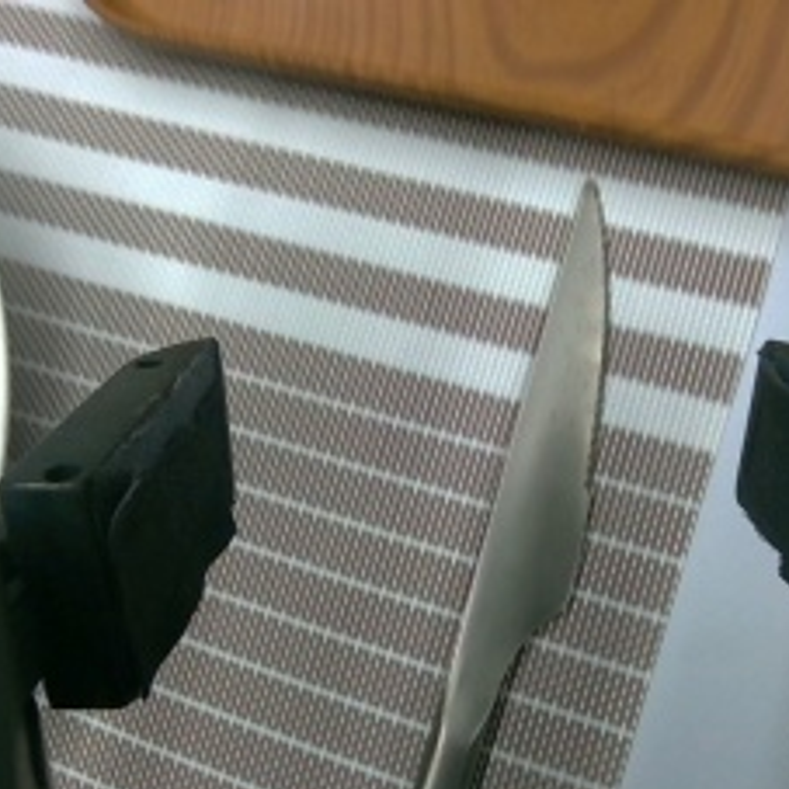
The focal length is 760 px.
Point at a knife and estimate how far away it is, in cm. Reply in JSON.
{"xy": [526, 523], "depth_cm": 16.2}
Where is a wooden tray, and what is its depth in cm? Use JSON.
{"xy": [672, 88], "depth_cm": 16.9}
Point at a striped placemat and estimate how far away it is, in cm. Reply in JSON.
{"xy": [307, 349], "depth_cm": 17.8}
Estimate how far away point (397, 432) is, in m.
0.17
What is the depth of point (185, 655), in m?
0.17
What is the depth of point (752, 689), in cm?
15.5
